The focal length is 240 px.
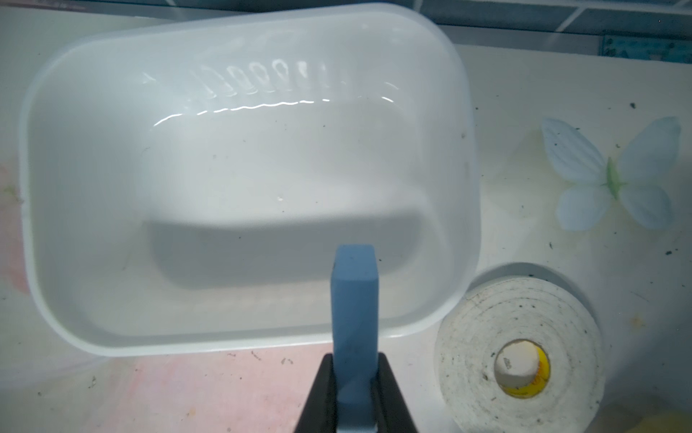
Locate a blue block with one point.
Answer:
(354, 284)

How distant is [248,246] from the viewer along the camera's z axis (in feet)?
0.65

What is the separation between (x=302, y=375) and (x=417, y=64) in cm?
22.7

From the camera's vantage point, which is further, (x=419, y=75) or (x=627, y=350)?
(x=627, y=350)

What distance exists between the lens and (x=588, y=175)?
19.4 centimetres

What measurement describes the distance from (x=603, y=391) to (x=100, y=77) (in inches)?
16.85

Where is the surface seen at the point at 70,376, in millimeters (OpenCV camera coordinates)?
(-232, 117, 201)

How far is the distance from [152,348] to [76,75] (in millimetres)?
173

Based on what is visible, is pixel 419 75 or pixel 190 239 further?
pixel 190 239

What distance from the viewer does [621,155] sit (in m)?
0.19

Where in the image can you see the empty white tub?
(224, 339)

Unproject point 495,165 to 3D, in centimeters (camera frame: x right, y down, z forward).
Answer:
(11.7, -4.4, 19.6)

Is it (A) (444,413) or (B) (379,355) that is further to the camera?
(A) (444,413)

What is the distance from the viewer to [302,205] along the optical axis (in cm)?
19.8

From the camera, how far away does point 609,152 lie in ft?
0.64

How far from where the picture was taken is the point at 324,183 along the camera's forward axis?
19.8 centimetres

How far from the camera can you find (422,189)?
0.645 feet

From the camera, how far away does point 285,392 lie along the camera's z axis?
0.20 meters

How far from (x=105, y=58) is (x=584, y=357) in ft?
1.29
